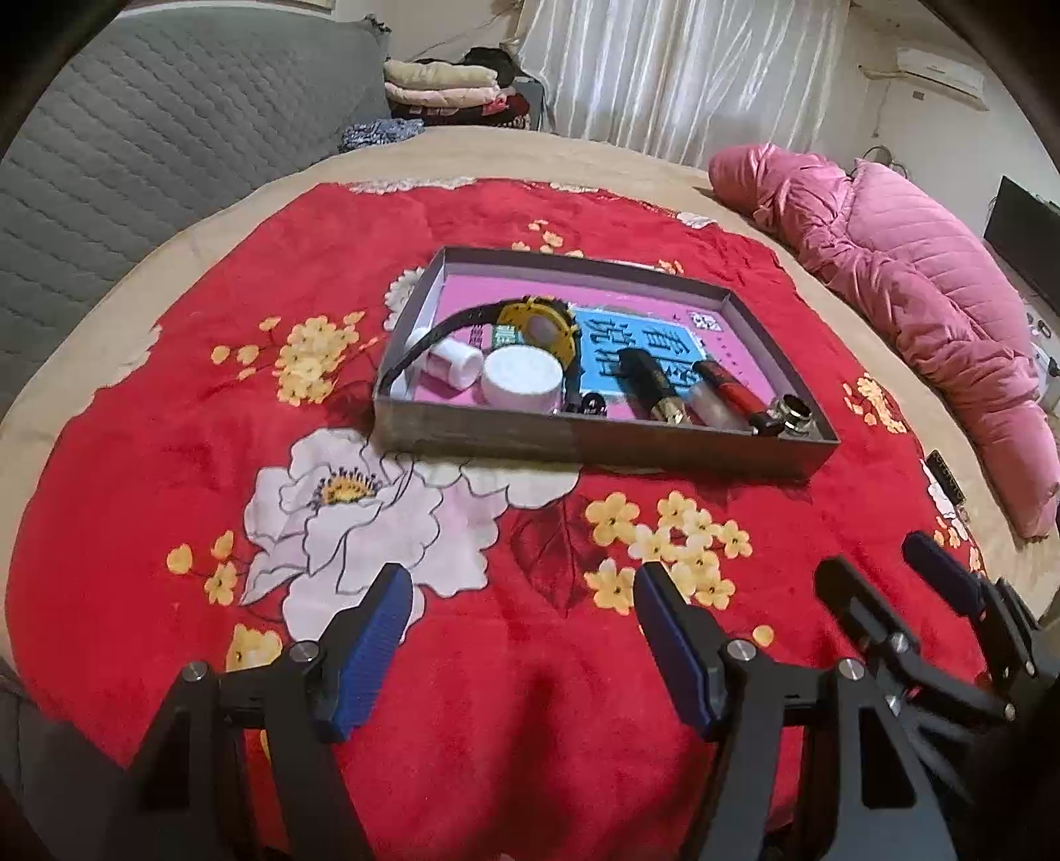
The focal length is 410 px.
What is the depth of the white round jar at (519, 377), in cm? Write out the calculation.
Physical size ≈ 4.9 cm
Edge pixels: (481, 375), (563, 381)
Size in the image = √((563 − 481)² + (381 − 375)²) = 82 px
Depth = focal length × physical size ÷ size in the image = 410 × 4.9 ÷ 82 = 24.5 cm
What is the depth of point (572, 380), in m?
0.243
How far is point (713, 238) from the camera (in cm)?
52.9
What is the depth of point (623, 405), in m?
0.258
